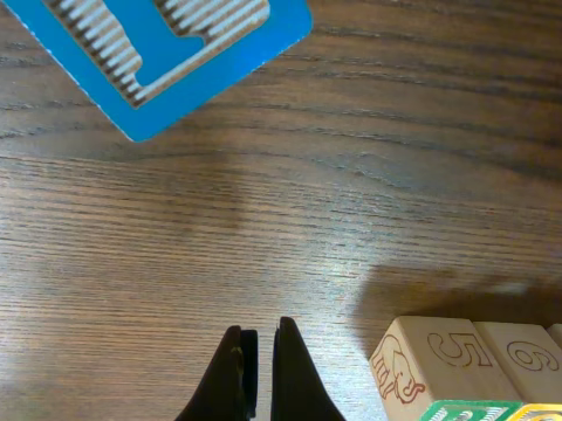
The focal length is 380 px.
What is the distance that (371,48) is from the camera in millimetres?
82

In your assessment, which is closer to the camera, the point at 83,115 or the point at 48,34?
the point at 48,34

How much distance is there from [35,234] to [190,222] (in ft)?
0.137

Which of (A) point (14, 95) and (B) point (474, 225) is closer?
(A) point (14, 95)

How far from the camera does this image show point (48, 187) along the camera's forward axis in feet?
0.294

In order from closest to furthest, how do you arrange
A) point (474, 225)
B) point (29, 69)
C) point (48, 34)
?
1. point (48, 34)
2. point (29, 69)
3. point (474, 225)

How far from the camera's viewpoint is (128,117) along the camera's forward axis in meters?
0.052

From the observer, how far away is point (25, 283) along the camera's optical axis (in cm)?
10.6

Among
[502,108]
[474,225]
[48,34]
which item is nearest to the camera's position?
[48,34]

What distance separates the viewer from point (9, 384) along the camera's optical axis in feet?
0.438

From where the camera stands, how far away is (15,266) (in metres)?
0.102

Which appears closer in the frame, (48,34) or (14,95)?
(48,34)

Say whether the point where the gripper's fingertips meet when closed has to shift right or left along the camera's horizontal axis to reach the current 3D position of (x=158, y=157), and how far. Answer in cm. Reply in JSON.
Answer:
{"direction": "left", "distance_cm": 2.1}

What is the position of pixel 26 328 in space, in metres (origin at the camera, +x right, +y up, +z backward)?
(-0.083, -0.039, -0.117)

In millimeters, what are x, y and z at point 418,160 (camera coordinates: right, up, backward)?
(35, 13, -100)

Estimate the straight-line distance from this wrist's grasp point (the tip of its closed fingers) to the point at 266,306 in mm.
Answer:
31

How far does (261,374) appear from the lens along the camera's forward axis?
149 mm

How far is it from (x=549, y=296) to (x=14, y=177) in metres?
0.173

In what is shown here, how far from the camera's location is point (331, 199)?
4.07 inches

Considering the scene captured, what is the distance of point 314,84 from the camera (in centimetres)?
8.5

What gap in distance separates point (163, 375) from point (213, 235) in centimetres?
7.2

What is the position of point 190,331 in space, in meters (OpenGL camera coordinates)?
(-0.031, -0.042, -0.128)

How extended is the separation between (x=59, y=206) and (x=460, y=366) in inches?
5.05

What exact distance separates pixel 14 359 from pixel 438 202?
149 mm

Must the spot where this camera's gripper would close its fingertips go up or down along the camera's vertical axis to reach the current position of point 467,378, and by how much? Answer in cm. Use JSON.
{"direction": "down", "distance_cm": 1.8}

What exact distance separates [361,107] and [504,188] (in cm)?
5.1

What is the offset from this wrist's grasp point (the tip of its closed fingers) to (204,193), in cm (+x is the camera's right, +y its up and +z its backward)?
(-1.1, 3.8, -0.2)
